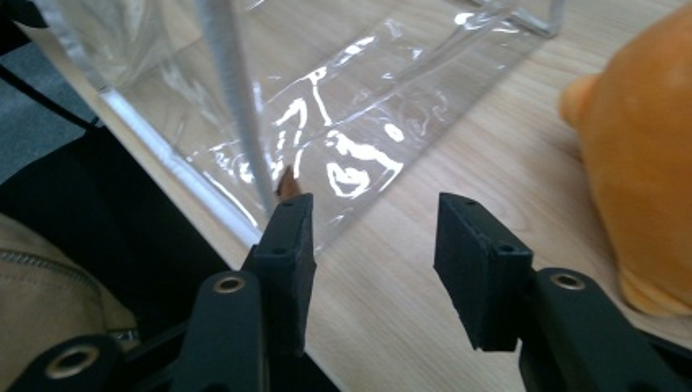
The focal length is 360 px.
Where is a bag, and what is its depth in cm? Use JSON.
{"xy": [343, 106], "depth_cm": 23.0}
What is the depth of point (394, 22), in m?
0.267
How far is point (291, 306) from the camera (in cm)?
7.4
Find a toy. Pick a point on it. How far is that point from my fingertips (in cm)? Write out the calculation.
Where the fingertips would meet: pixel (373, 216), depth ≈ 11.2 cm
Toy: pixel (645, 138), depth ≈ 12.6 cm
Forward = object depth - fingertip depth = 12.6 - 11.2 = 1.4 cm
Right of the fingertips ≈ 9.9 cm
Down from the fingertips ≈ -2.7 cm
Total distance = sqrt(forward^2 + right^2 + down^2) = sqrt(1.4^2 + 9.9^2 + (-2.7)^2) = 10.4 cm
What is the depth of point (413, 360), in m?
0.158
